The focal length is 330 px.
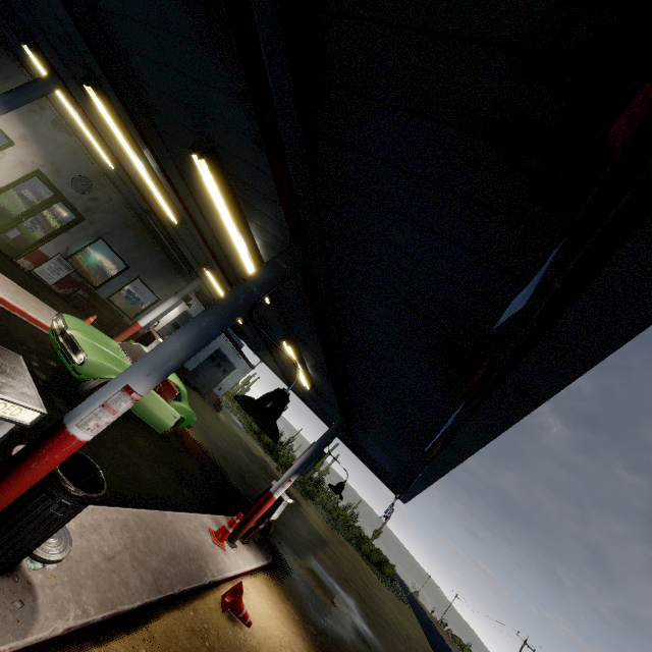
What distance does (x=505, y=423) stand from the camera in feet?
8.08

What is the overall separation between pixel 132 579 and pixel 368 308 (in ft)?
14.9

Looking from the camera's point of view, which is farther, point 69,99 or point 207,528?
point 69,99

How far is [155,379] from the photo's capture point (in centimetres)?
281

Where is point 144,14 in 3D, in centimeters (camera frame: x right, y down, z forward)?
(-167, -285, 299)

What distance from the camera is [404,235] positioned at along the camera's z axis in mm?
2363

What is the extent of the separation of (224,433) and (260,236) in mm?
19362

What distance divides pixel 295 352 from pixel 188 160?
15.4 feet

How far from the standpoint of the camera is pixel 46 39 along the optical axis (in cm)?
605

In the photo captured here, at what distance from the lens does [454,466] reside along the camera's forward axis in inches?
160

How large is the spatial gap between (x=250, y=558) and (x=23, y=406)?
25.5 ft

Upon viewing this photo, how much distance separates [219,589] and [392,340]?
597cm

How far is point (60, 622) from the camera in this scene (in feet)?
9.78

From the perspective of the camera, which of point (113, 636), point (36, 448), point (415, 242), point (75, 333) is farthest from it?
point (75, 333)

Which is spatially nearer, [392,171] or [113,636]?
[392,171]

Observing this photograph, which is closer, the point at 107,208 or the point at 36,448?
the point at 36,448

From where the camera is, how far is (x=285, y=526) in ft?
49.2

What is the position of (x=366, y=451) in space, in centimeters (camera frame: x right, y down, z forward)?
(140, 437, 1134)

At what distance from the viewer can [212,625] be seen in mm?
5066

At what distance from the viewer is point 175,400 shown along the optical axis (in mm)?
9695

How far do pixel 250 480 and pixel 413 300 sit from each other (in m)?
15.8

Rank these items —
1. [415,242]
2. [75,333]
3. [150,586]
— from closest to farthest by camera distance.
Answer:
[415,242] < [150,586] < [75,333]

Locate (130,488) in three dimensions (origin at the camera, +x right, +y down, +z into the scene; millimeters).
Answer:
(-3700, 3082, 6184)
